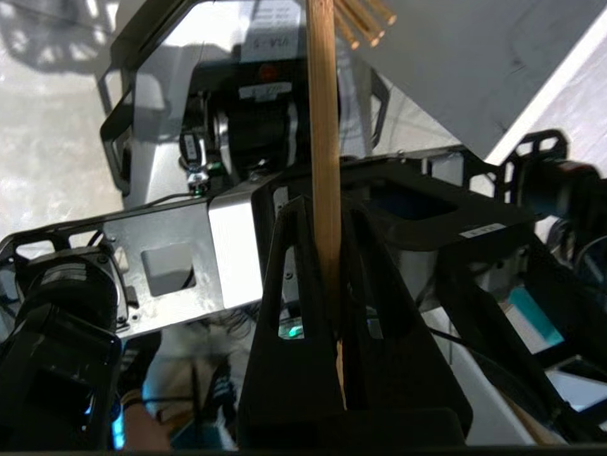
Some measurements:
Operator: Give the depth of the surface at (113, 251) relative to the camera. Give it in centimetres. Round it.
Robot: 44cm
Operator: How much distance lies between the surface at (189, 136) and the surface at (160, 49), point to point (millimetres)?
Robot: 156mm
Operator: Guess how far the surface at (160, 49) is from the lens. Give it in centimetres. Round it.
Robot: 65cm
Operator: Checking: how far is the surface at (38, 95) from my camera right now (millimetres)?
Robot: 851mm
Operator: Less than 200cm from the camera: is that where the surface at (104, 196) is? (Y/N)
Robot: Y
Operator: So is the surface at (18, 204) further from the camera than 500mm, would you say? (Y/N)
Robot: Y
